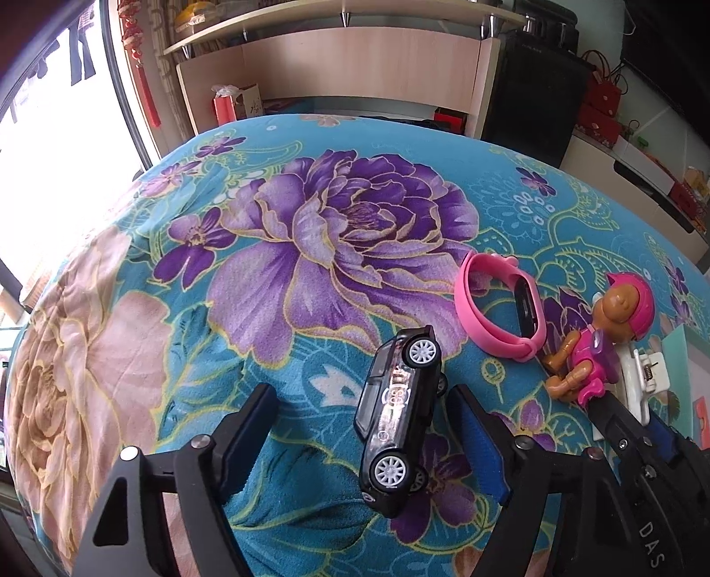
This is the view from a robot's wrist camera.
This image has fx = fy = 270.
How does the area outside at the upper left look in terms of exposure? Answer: It is overexposed and mostly washed out to white.
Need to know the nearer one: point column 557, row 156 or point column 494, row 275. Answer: point column 494, row 275
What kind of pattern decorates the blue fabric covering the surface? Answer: Large flowers
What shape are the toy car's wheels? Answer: Round
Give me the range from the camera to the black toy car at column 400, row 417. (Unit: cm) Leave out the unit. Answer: 8.4
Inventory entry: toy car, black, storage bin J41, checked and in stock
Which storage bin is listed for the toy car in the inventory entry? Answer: Bin J41
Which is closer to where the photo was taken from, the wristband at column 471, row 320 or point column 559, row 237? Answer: wristband at column 471, row 320
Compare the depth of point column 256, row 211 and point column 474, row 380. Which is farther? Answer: point column 256, row 211
